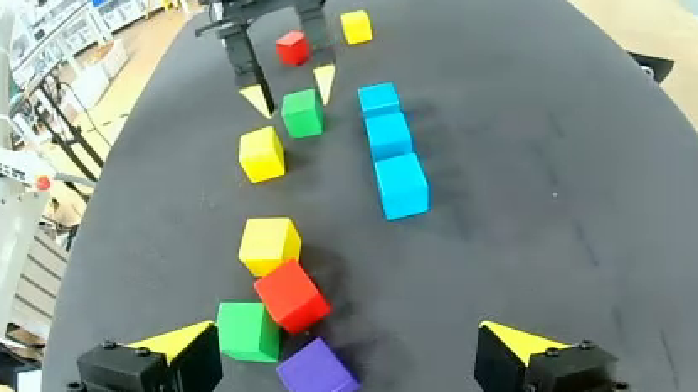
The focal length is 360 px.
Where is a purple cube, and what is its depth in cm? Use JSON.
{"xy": [313, 376], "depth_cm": 16.3}
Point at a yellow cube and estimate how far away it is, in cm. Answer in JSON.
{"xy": [261, 157], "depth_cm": 27.2}
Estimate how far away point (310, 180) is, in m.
0.282
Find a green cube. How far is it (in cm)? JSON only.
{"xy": [246, 328], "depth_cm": 18.4}
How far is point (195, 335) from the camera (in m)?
0.094
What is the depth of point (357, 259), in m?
0.234
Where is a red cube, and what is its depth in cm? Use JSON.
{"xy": [295, 303], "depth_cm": 19.0}
